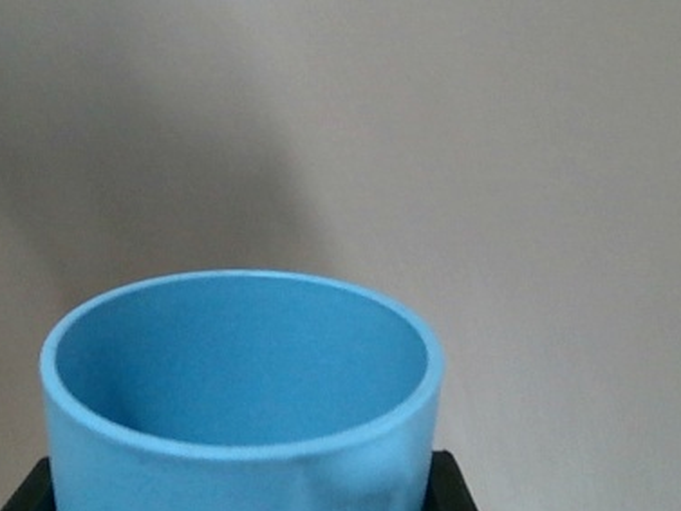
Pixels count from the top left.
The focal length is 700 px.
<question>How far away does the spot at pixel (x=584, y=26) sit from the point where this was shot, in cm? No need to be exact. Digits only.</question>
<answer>26</answer>
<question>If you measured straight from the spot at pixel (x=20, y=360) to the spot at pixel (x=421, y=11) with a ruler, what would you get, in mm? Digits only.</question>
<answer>197</answer>
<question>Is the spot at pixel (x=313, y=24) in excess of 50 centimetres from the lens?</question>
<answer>No.</answer>
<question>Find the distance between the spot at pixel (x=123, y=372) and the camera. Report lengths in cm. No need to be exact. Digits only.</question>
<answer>15</answer>
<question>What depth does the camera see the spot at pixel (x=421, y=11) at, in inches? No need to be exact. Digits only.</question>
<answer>10</answer>
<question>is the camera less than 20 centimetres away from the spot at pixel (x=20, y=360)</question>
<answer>No.</answer>
